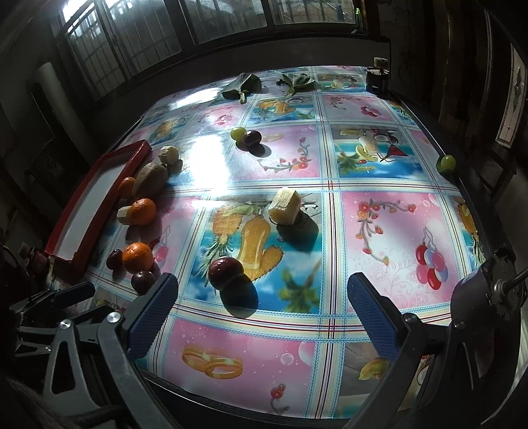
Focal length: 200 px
Should a rope on the red tray @ (88, 215) be pulled leftwards to centre it in the frame? Return JSON.

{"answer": "no"}

Treating the picture as a map oriented with south at the top, which is further south: the green grape @ (237, 133) or the pale chunk @ (284, 207)? Return JSON.

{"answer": "the green grape"}

At a constant speed, which of the pale chunk @ (284, 207) or the green grape @ (237, 133) would the camera reach sooner if heading straight for it? Return JSON.

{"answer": "the pale chunk"}

